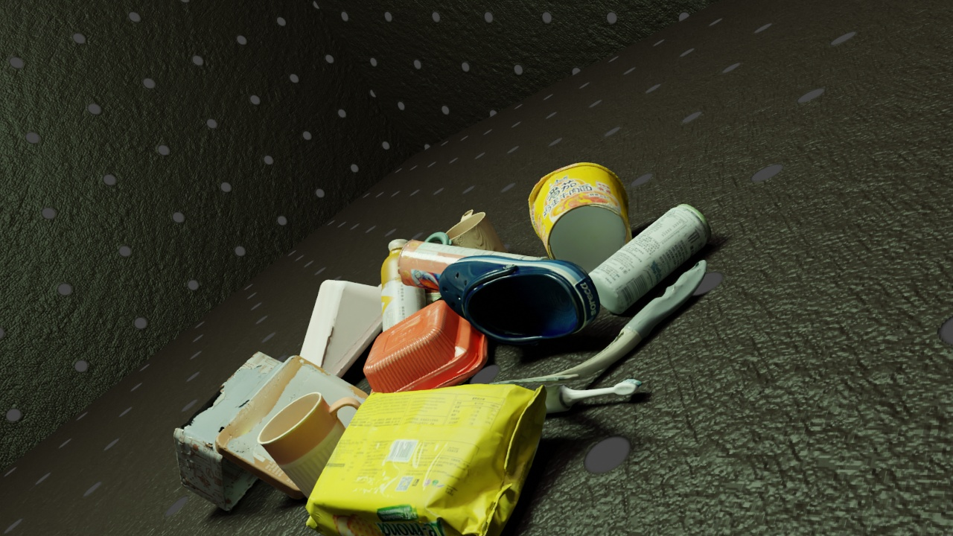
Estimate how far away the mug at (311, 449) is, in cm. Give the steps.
Edges: (355, 398), (301, 492)
Physical span across the line of sight: about 12.4 cm
Span in the image = sqrt((355 - 301)^2 + (492 - 398)^2) = 108 px
Focal length: about 680 px
Depth = focal length * physical span / span in the image = 680 * 12.4 / 108 = 78.1 cm
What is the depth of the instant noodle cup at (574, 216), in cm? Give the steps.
Edges: (586, 162), (586, 271)
Physical span across the line of sight: about 14.6 cm
Span in the image = 271 - 162 = 109 px
Depth = focal length * physical span / span in the image = 680 * 14.6 / 109 = 91.1 cm
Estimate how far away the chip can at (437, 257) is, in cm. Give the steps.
Edges: (407, 242), (540, 259)
Physical span across the line of sight: about 18.7 cm
Span in the image = sqrt((540 - 407)^2 + (259 - 242)^2) = 134 px
Depth = focal length * physical span / span in the image = 680 * 18.7 / 134 = 94.9 cm
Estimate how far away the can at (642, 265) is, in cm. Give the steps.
Edges: (599, 300), (704, 217)
Physical span across the line of sight: about 15.4 cm
Span in the image = sqrt((704 - 599)^2 + (300 - 217)^2) = 134 px
Depth = focal length * physical span / span in the image = 680 * 15.4 / 134 = 78.1 cm
